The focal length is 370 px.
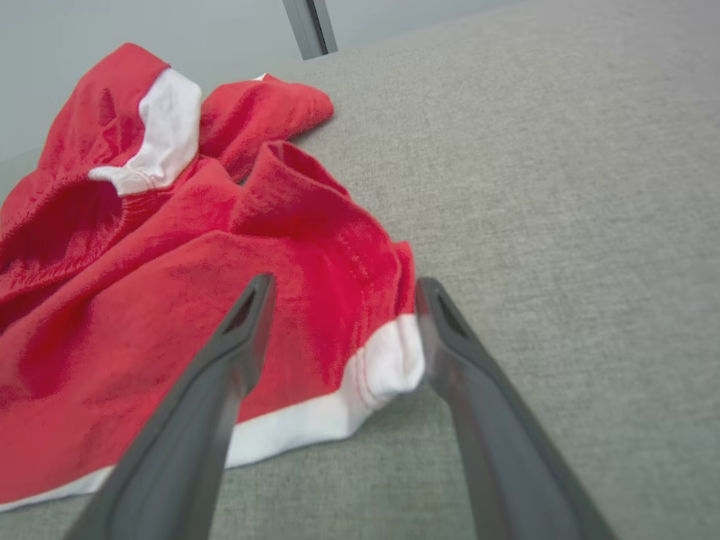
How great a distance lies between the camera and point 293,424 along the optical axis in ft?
0.371

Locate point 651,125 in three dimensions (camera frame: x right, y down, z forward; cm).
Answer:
(13.1, -6.5, 16.2)

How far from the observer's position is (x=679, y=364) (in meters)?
0.101

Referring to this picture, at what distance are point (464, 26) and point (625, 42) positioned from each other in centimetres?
12.6

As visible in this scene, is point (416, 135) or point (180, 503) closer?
point (180, 503)

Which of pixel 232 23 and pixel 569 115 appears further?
pixel 232 23

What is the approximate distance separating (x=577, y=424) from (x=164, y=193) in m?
0.182

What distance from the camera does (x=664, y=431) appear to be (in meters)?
0.093

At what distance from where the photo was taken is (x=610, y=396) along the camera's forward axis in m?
0.101

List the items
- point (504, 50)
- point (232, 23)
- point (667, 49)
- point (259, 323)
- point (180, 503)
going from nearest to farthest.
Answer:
1. point (180, 503)
2. point (259, 323)
3. point (667, 49)
4. point (504, 50)
5. point (232, 23)

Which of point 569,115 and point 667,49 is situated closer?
point 569,115

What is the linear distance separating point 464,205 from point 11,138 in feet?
3.340

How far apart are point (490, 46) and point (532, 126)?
0.111 meters

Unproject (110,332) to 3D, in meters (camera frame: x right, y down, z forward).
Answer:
(-0.093, 0.023, 0.133)

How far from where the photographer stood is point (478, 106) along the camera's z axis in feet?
0.663

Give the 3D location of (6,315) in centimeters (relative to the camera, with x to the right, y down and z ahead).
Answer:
(-17.4, 2.2, 17.0)

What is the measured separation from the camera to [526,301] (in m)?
0.124

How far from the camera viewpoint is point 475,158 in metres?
0.174

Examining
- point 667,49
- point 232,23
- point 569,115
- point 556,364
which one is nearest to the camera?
point 556,364

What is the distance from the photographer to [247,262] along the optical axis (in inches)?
4.89

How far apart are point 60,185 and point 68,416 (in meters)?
0.107

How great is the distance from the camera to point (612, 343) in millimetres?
109

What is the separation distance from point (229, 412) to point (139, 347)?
7.2cm
